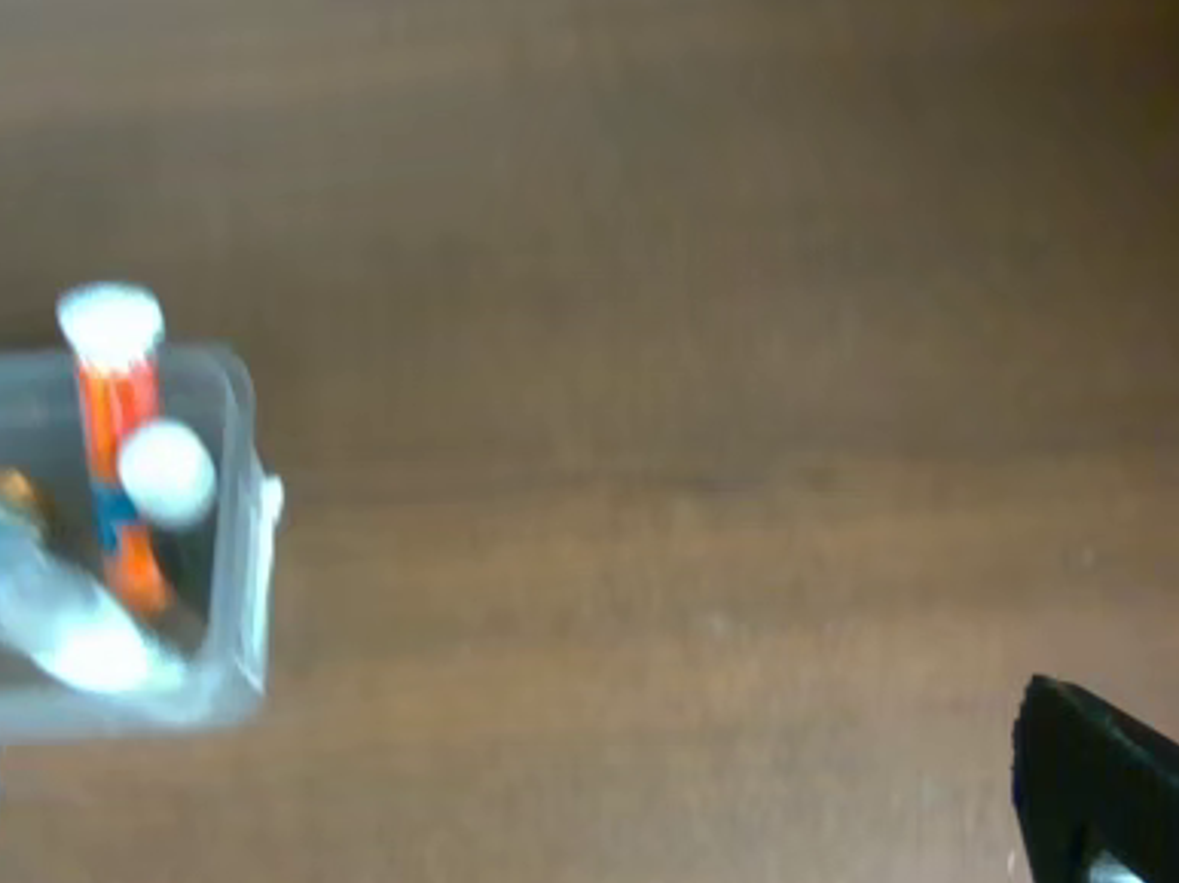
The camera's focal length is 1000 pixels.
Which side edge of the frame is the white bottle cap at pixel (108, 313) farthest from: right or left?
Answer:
Right.
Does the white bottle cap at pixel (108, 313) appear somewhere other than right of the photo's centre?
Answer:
Yes.
